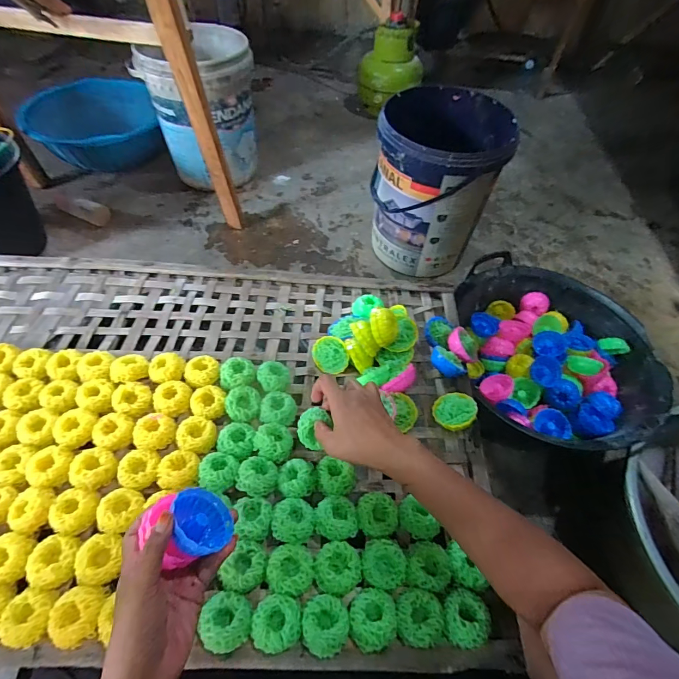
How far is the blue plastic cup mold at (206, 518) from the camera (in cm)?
35.9
